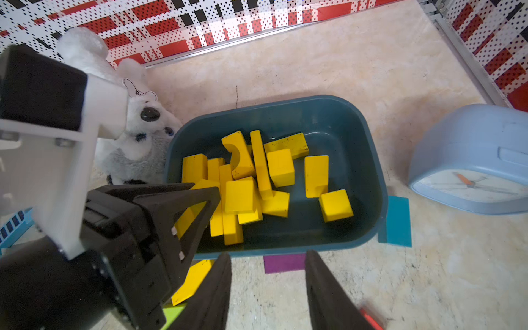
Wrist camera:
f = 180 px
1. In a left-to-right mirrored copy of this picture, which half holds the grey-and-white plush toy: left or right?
right
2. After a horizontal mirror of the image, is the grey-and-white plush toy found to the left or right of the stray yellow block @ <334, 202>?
right
